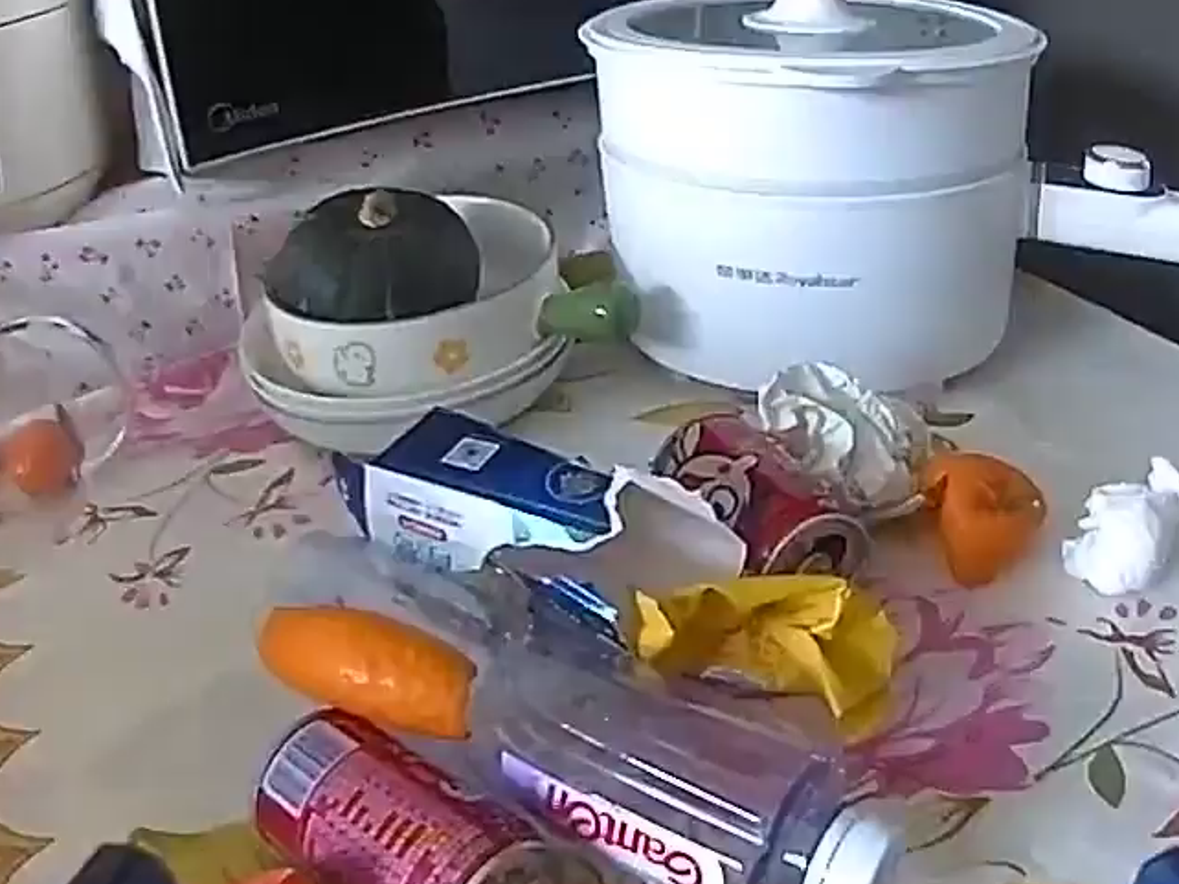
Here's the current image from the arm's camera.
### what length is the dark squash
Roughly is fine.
4 inches.

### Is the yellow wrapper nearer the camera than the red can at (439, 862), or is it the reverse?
The red can.

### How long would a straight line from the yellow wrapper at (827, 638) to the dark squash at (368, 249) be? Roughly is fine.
11 inches.

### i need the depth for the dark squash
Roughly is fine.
20 inches.

